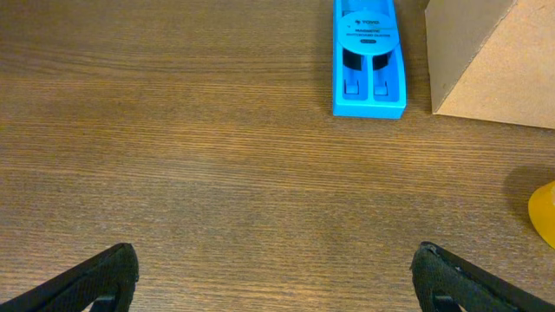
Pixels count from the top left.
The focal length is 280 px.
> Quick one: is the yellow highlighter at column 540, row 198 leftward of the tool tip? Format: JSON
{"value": false}
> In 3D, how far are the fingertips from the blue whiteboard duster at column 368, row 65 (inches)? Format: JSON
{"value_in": 7.1}
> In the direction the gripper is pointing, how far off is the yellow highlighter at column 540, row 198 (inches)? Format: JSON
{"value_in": 3.0}
